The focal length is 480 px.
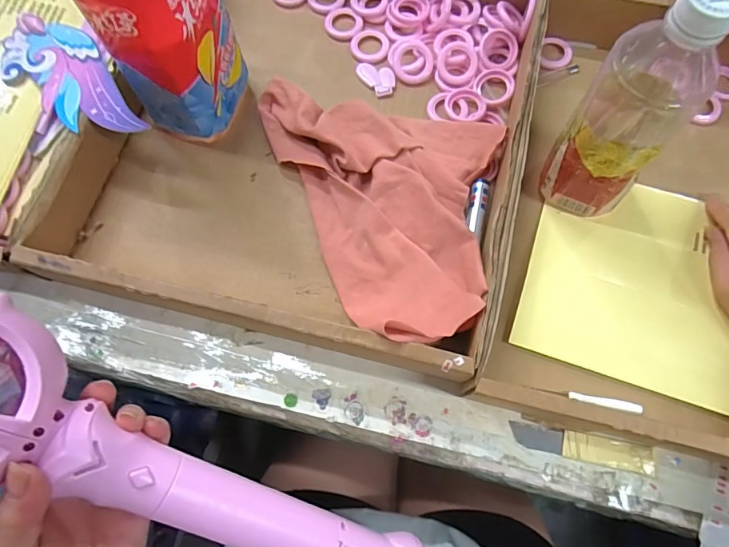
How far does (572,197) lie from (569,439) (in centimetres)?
18.8

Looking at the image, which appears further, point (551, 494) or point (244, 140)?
point (244, 140)

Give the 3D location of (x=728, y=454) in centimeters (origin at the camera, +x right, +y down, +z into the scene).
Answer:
(23.1, 11.5, 29.5)

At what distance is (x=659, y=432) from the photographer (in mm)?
297

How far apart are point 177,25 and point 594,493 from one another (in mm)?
440

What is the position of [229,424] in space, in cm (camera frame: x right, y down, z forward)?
(-29.8, 33.3, 105.3)

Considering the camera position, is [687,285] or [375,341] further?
[687,285]

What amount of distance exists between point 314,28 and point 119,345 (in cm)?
34.9

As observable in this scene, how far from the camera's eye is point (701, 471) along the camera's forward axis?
1.118ft

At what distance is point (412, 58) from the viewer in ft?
1.500

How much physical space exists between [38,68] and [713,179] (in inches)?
23.07

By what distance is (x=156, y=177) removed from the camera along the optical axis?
42.9 cm

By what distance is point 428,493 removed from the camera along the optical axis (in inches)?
21.84

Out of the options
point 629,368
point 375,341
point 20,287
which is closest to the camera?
point 375,341

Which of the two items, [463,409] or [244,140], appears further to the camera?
[244,140]

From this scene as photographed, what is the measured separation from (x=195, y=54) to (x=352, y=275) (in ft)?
0.658

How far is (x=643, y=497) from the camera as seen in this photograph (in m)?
0.336

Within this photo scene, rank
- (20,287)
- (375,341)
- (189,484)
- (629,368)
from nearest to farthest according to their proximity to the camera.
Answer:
(189,484), (375,341), (629,368), (20,287)

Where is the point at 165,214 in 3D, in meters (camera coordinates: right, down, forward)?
(-0.172, -0.050, 0.418)

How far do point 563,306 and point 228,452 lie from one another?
2.802ft

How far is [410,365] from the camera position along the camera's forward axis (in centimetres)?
32.2

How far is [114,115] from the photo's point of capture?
0.389m

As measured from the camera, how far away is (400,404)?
0.363 meters
